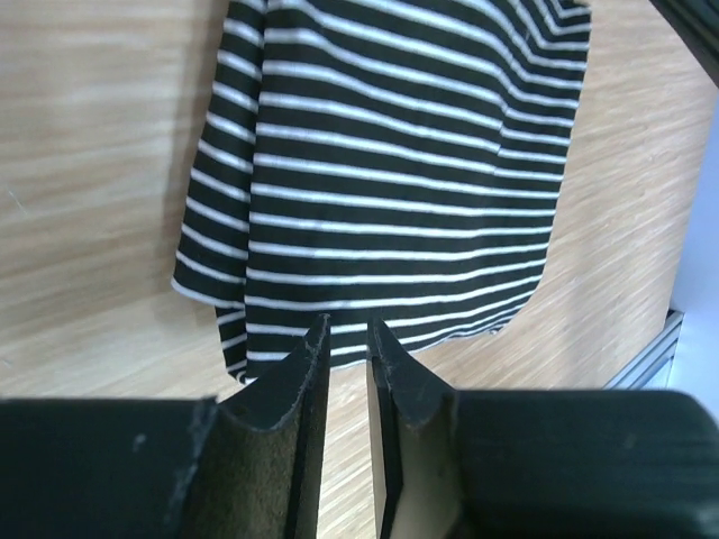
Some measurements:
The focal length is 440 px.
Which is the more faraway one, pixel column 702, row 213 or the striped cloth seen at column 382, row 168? Pixel column 702, row 213.
